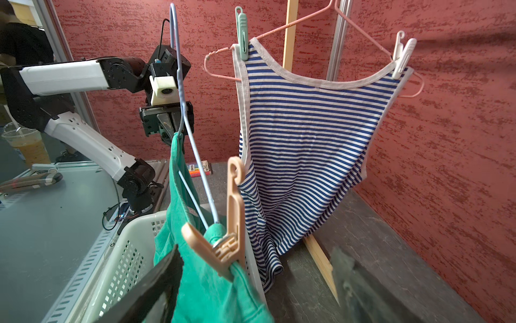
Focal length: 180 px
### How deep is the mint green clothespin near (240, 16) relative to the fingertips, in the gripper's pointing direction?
26.5 cm

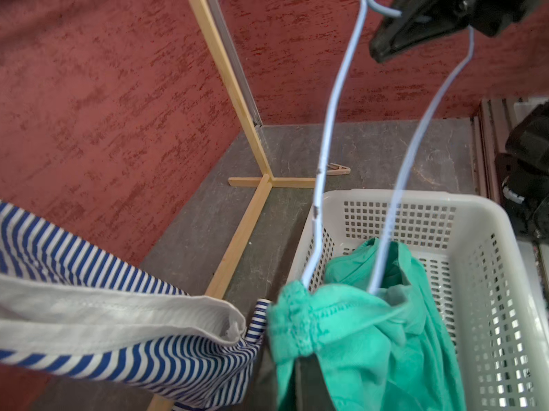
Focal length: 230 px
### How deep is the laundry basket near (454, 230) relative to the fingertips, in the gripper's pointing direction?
23.8 cm

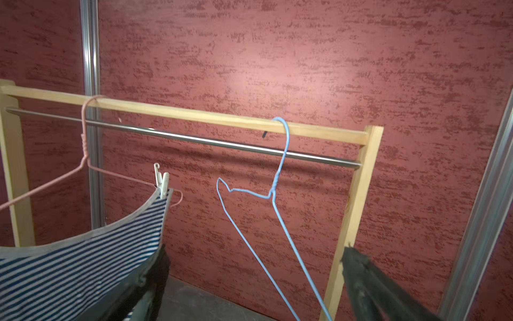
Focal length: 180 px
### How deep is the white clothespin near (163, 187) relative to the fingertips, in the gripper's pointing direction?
26.9 cm

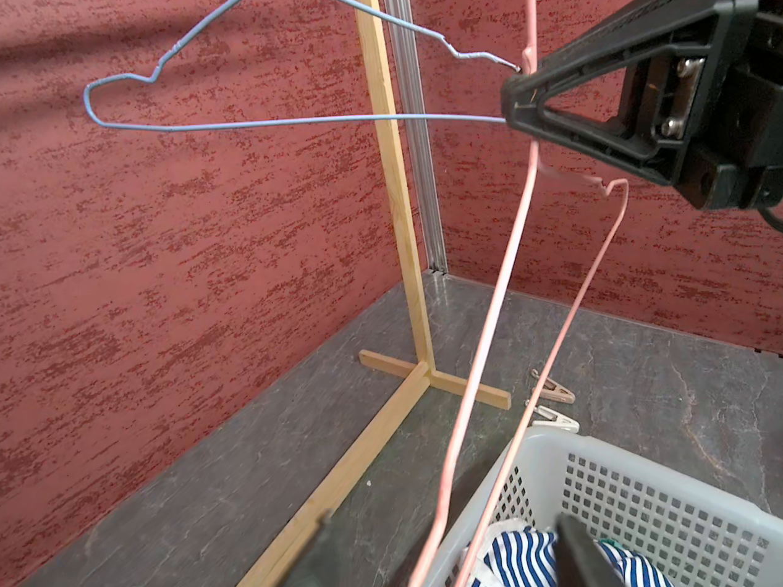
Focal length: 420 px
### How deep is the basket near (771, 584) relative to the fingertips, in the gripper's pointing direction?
13.5 cm

